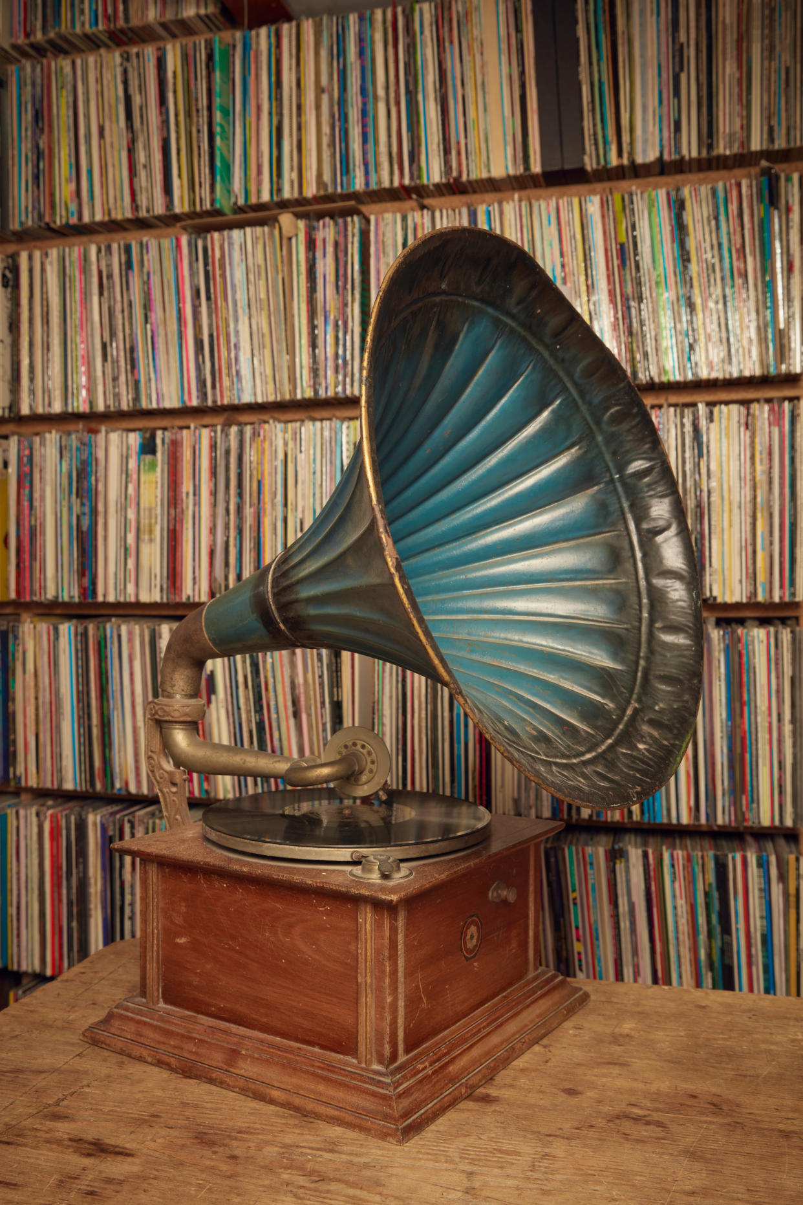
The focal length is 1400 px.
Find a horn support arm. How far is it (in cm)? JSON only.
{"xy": [213, 756], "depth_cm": 124.9}
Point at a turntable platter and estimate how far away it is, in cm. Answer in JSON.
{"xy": [344, 825], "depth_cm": 121.6}
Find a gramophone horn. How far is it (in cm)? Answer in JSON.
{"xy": [498, 531], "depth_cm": 134.8}
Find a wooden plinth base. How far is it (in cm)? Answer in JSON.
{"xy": [341, 976], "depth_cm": 110.4}
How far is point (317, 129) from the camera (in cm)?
172.8
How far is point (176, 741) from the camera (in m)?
1.268
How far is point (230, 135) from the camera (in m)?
1.760
